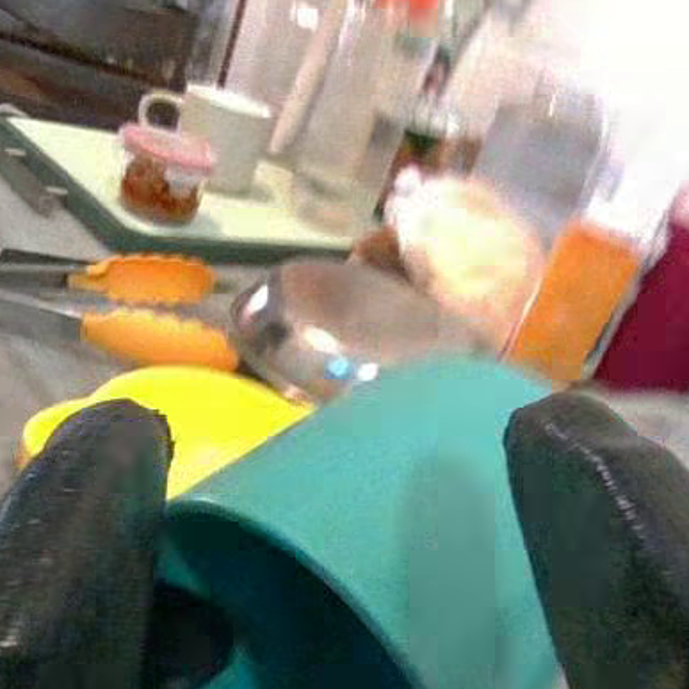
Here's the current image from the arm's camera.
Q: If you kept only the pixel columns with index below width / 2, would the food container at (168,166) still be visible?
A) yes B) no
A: A
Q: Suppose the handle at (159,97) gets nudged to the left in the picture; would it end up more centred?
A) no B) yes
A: A
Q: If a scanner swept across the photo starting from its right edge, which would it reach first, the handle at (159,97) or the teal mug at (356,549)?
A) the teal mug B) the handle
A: A
